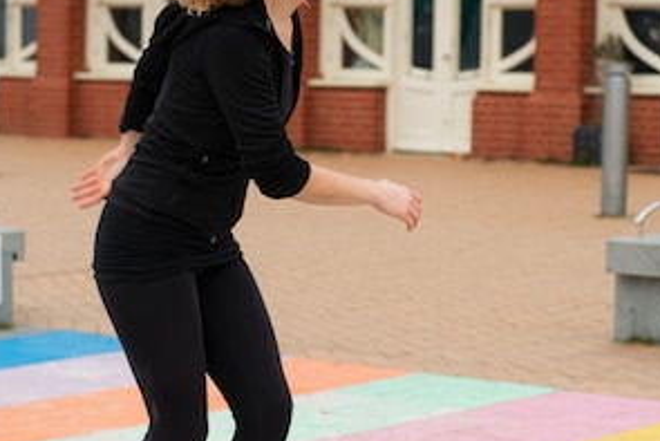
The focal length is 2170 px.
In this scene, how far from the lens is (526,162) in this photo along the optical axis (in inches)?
918

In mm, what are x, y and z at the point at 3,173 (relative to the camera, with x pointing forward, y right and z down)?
(21361, -3220, -463)

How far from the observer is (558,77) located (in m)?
23.2

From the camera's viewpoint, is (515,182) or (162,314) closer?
(162,314)

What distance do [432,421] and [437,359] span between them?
71.4 inches

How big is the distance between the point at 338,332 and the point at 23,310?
1.78 metres

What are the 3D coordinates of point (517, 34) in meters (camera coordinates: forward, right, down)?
(24.15, 2.09, -2.07)

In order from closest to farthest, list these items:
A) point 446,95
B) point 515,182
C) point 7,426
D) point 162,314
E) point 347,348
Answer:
point 162,314, point 7,426, point 347,348, point 515,182, point 446,95

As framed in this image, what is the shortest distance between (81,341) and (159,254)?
5795mm

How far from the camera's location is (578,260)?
14.1 meters

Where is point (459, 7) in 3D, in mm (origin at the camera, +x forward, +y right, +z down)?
(24598, 1472, -2411)

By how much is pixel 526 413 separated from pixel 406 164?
15.0 m

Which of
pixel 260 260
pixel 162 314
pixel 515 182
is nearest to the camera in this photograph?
pixel 162 314

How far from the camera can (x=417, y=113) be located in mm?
24941

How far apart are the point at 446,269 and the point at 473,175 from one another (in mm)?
8038

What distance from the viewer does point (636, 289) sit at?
10.3 m

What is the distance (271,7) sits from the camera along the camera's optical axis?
459cm

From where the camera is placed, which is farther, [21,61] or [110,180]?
[21,61]

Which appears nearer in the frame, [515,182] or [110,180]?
[110,180]

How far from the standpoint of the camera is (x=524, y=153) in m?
23.6

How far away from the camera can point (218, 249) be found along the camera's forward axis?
470 centimetres

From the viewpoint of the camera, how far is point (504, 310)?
11757 mm

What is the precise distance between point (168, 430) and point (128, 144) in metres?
0.63
